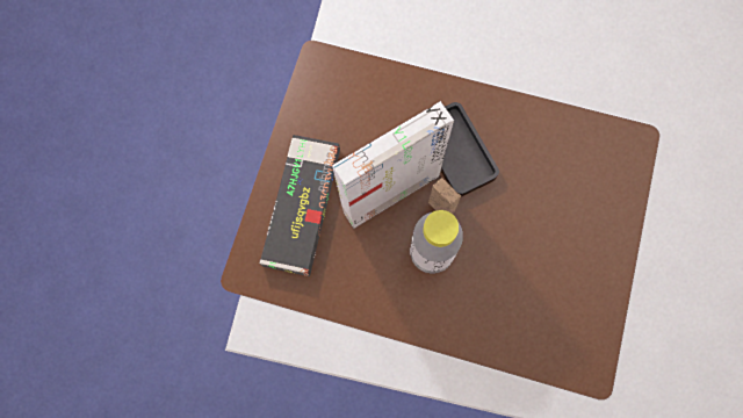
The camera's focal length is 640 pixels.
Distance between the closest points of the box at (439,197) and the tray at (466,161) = 13 mm
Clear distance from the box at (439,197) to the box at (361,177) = 16 mm
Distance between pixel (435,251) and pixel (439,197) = 73 mm
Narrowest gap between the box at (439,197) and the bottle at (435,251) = 13 mm
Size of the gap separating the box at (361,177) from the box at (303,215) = 19 mm
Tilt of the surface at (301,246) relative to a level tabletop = 0°
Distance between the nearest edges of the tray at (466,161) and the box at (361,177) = 5 mm
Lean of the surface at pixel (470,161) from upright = 90°
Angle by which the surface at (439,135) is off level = 89°
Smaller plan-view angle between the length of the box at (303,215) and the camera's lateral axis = 78°
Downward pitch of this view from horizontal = 75°
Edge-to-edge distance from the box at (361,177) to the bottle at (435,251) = 41 mm
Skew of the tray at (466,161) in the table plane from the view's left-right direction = 64°
